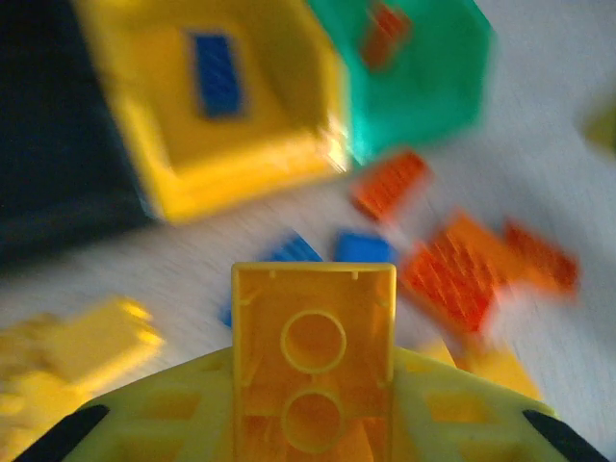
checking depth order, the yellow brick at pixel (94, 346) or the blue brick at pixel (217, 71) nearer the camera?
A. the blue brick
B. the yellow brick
B
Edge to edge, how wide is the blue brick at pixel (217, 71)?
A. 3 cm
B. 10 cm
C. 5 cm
A
